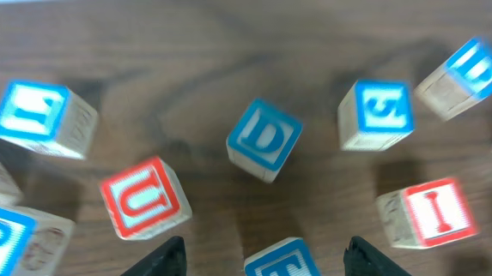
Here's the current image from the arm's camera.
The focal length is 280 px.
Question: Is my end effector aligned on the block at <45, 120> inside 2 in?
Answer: No

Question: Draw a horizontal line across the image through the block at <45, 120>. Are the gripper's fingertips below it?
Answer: Yes.

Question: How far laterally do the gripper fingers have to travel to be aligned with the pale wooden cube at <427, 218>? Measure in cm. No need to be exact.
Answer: Close to 8 cm to the right.

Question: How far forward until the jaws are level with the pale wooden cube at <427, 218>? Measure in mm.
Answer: 34 mm ahead.

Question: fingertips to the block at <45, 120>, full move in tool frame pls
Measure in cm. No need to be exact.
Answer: Go 11 cm to the left, 3 cm up and 6 cm forward.

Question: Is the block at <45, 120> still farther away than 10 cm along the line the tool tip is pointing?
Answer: No

